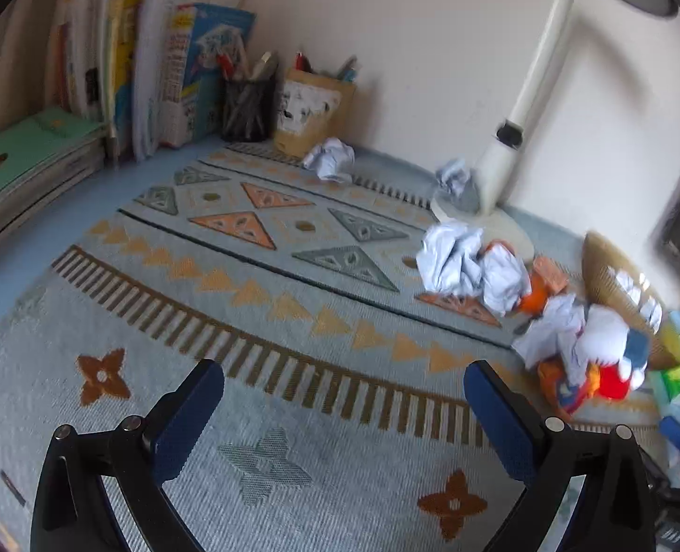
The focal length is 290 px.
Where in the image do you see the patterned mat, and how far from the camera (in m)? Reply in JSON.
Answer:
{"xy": [270, 322], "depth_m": 0.171}

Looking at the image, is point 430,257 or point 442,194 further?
point 442,194

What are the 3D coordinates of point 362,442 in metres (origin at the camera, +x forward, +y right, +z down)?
(0.129, 0.011, 0.084)

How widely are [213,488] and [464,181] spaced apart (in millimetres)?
352

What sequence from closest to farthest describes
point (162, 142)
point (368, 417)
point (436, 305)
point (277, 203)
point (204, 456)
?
point (204, 456), point (368, 417), point (436, 305), point (277, 203), point (162, 142)

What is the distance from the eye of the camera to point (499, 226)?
33.7 cm

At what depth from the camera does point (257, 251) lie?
21.4cm

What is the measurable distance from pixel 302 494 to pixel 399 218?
273mm

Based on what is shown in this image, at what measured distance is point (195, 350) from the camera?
143 millimetres

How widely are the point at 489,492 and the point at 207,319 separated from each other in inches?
7.73

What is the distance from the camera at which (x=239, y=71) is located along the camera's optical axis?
310 mm

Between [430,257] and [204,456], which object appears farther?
[430,257]

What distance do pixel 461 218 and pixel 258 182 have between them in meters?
0.24

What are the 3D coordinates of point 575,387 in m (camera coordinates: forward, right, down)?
(0.154, 0.180, 0.085)

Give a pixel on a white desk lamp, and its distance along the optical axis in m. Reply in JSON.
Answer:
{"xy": [524, 104], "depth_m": 0.257}

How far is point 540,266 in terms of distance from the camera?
0.780 ft

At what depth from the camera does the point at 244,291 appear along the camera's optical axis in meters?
0.18

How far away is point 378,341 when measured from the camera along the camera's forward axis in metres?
0.18

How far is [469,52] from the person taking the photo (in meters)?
0.29
